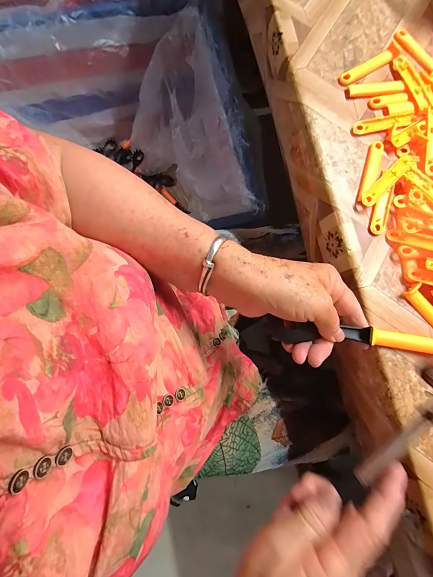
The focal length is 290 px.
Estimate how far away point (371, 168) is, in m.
0.303
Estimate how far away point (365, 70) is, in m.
0.328
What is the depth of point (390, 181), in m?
0.299
